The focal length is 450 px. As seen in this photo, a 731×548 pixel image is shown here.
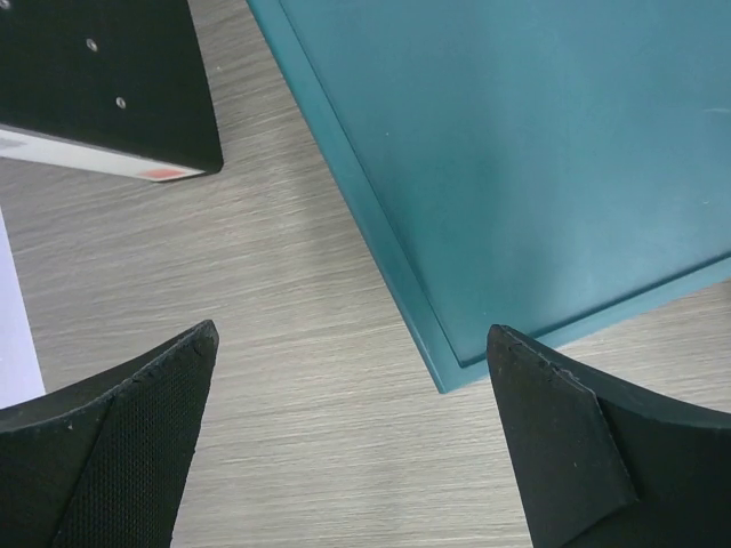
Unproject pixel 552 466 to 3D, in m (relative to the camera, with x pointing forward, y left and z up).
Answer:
(0.103, -0.043, -0.044)

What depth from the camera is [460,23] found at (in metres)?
0.199

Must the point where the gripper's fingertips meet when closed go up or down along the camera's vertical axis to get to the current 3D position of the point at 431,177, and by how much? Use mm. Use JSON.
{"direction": "up", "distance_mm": 64}

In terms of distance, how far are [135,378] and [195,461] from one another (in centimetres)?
39.8

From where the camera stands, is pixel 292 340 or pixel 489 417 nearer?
pixel 489 417

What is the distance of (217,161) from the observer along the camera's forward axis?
40.3cm

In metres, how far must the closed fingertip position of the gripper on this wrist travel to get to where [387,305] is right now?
0.236

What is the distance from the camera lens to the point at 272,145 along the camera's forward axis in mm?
398

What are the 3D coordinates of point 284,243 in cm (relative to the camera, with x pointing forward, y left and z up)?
(40.1, 7.3, 2.9)

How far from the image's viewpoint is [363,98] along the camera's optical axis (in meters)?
0.212

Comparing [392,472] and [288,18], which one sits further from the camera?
[392,472]

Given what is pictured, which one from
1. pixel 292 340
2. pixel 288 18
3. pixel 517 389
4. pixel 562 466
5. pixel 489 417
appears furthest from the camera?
pixel 292 340

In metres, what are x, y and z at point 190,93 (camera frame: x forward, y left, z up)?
(0.377, 0.149, 0.156)

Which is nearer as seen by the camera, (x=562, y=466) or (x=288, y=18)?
(x=562, y=466)

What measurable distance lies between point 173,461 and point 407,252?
5.27 inches

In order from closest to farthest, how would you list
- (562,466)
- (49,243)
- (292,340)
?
(562,466) < (292,340) < (49,243)

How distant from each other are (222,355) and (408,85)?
12.34 inches

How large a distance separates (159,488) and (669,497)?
0.342 feet

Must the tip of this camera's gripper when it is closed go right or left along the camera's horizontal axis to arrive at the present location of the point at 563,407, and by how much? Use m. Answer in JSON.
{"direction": "right", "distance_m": 0.046}

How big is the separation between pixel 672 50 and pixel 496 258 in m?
0.110

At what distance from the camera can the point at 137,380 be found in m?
0.097

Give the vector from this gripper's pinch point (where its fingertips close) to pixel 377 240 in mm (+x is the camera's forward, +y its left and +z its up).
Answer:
(63, -9, 35)

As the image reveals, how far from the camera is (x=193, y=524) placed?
44.9cm

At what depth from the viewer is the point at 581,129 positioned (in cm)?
19.2

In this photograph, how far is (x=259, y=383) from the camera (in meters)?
0.418

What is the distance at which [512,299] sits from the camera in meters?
0.204

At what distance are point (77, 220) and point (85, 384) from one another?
43.4 cm
